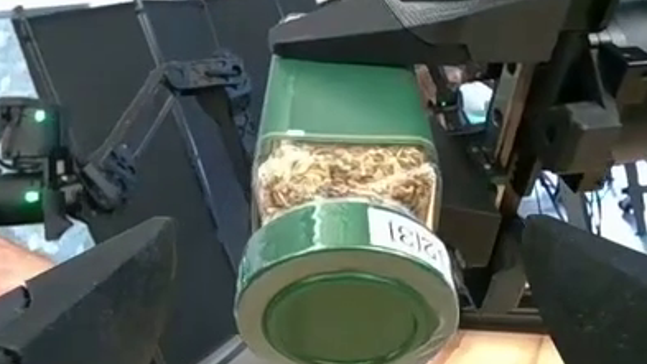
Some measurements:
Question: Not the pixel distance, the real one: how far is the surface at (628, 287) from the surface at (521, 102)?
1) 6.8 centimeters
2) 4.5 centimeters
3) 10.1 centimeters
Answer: 3

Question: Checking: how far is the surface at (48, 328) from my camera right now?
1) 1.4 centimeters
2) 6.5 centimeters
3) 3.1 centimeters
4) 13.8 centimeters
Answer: 2

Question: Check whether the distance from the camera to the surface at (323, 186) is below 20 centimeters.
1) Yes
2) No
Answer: 1

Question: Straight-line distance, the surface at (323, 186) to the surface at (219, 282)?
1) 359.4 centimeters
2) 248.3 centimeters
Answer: 2

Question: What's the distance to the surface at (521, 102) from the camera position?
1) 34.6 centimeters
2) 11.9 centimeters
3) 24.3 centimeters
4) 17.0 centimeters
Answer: 4

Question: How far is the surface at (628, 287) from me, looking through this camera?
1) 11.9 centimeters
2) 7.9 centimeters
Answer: 2

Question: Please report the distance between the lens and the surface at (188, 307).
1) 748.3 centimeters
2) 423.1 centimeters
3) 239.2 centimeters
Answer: 3

